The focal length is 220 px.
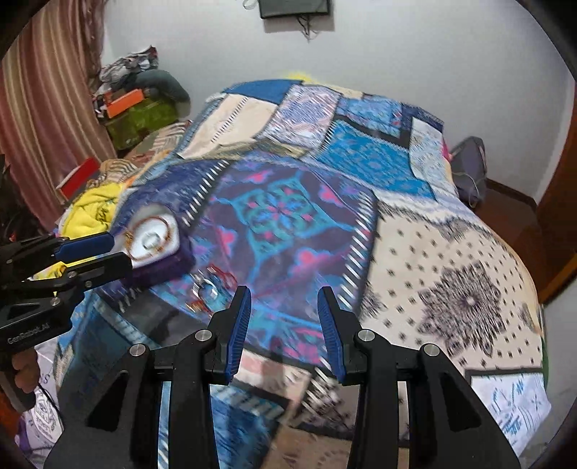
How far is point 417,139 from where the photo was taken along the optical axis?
0.497 metres

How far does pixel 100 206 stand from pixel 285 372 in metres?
0.571

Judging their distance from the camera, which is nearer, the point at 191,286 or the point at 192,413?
the point at 192,413

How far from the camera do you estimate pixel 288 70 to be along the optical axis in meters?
1.097

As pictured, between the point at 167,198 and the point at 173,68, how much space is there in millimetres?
1691

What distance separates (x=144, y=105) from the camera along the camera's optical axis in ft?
3.767

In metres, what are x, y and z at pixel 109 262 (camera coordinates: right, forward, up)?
(-0.116, 0.117, -0.016)

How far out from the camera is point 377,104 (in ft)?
1.782

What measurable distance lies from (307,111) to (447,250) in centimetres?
52.8

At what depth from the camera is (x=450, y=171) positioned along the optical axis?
1.563ft

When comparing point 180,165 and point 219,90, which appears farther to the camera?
point 219,90

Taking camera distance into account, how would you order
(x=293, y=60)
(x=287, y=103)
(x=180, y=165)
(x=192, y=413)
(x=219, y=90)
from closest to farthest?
(x=192, y=413)
(x=180, y=165)
(x=287, y=103)
(x=293, y=60)
(x=219, y=90)

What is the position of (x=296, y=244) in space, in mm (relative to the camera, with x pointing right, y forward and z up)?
(15, 219, -5)

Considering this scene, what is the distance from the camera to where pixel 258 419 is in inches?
4.96

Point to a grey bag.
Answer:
[468, 169]

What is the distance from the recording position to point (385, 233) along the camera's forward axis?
0.706 feet

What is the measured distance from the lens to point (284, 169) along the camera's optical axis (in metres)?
0.285

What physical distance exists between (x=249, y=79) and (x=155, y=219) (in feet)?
4.659
